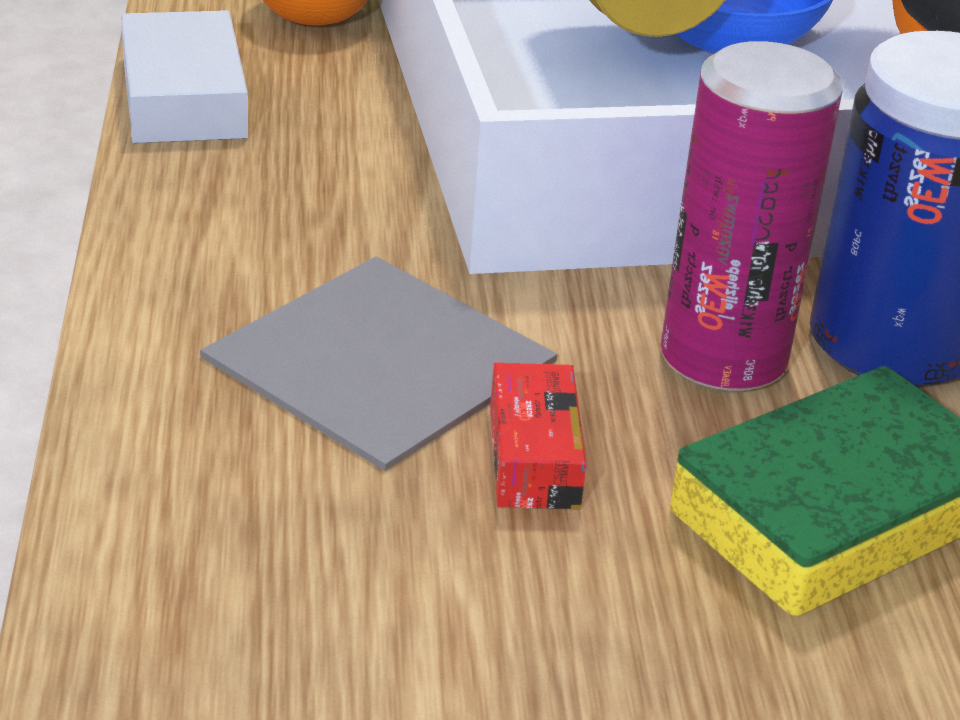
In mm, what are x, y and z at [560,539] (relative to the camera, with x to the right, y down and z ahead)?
(29, 65, 662)

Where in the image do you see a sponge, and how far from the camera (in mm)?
(826,488), 648 mm

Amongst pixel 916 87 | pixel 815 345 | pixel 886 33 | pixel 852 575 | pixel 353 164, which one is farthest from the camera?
pixel 886 33

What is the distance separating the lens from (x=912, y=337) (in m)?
0.73

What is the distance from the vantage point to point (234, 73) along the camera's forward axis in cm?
88.6

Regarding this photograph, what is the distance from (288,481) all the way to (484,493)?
7.3 cm

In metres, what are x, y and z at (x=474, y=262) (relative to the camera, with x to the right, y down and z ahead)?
(-0.002, -0.043, 0.799)

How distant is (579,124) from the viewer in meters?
0.77

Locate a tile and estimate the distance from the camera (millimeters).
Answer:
(375, 360), 738 millimeters

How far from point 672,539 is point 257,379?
0.18m

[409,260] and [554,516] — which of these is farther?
[409,260]

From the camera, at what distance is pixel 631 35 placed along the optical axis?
1003 millimetres

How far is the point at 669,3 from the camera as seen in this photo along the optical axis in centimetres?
90.3

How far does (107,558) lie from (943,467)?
30.0 cm

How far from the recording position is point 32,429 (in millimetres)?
1763

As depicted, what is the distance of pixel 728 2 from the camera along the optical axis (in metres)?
1.03

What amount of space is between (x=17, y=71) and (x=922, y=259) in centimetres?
185.1

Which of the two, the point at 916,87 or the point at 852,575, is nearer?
the point at 852,575

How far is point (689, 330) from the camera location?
28.72 inches
